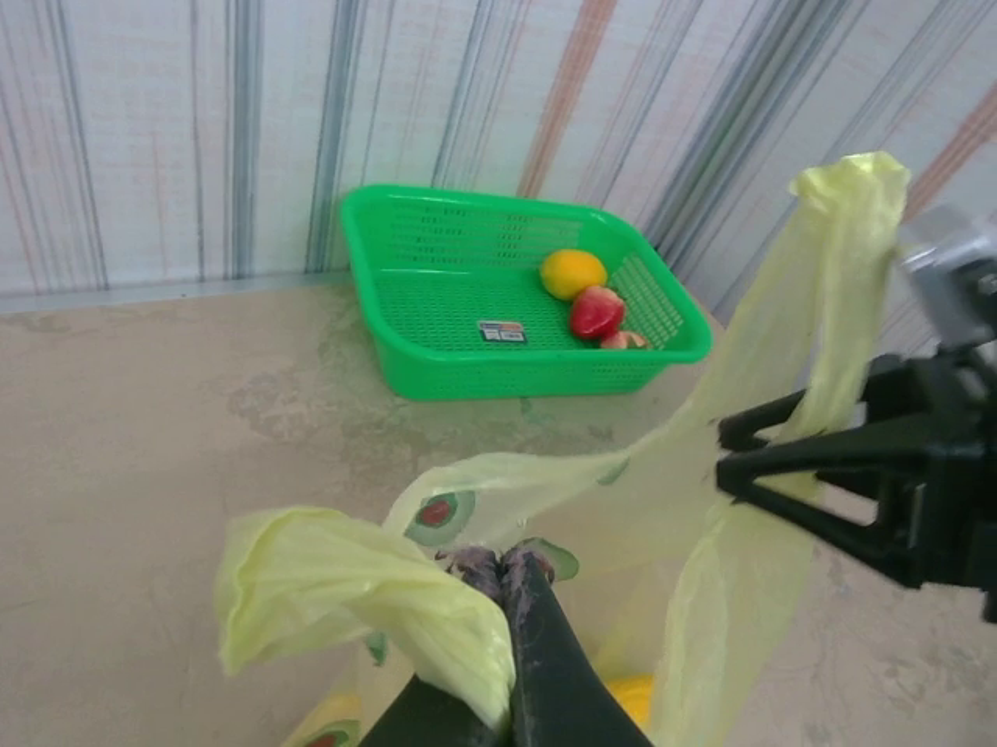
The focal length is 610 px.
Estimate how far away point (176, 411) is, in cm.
50.1
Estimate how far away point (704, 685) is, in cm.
27.4
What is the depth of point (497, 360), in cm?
52.7
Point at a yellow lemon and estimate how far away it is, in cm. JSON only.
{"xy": [569, 271], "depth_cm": 73.8}
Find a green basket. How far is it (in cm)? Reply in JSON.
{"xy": [444, 260], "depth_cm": 72.9}
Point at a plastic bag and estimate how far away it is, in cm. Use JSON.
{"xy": [728, 571], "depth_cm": 27.7}
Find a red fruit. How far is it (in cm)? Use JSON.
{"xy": [597, 310], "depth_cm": 70.8}
